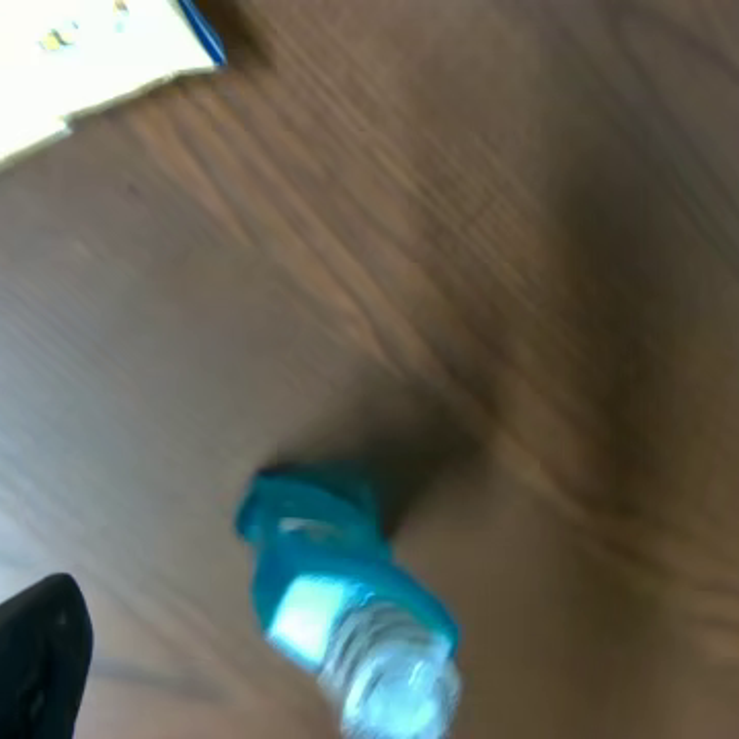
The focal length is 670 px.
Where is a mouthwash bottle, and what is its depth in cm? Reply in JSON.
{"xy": [360, 627], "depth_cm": 19.3}
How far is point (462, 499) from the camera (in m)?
0.370
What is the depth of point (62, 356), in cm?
30.7
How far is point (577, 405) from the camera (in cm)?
38.9
